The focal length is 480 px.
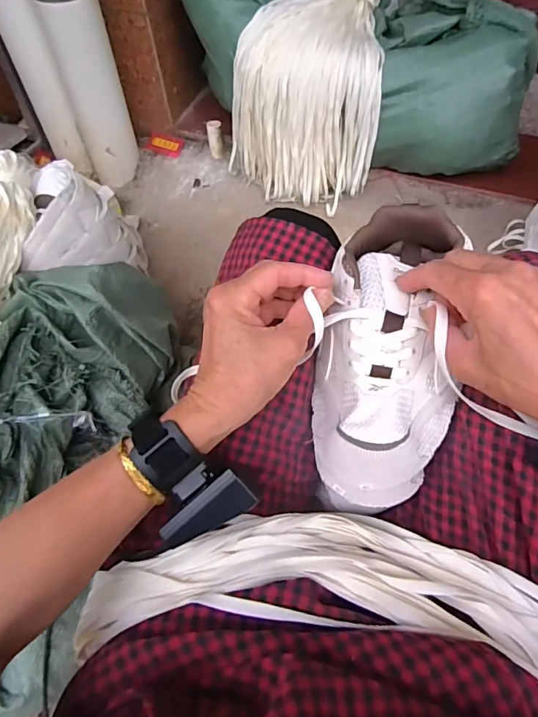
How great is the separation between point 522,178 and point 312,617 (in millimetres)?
934

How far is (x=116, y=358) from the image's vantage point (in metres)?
0.64

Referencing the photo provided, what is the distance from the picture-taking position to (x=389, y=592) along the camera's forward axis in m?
0.32

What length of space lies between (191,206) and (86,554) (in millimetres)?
841

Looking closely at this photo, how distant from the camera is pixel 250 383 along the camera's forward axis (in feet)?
1.04

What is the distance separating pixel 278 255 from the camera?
405mm

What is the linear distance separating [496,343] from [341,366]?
0.402 ft

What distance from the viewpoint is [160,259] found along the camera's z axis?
3.218 ft

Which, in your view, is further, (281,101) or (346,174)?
(346,174)

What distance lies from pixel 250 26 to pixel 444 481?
791 millimetres

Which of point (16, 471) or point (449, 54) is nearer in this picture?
point (16, 471)

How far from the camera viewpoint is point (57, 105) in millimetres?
972

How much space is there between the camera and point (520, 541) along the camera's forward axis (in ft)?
1.12

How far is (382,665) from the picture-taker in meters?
0.28

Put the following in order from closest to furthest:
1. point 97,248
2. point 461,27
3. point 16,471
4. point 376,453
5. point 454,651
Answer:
point 454,651 → point 376,453 → point 16,471 → point 97,248 → point 461,27

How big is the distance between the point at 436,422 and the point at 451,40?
0.74 metres

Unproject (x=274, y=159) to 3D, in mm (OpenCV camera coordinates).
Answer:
(10, -389, 890)

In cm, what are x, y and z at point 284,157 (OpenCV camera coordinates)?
(2.8, -38.7, 88.0)

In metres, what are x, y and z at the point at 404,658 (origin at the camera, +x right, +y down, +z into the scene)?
(0.075, 0.166, 0.283)

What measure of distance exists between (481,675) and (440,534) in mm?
105

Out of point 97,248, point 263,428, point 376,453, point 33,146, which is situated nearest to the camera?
point 376,453

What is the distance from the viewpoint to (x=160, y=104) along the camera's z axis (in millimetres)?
1022

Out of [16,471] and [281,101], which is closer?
[16,471]
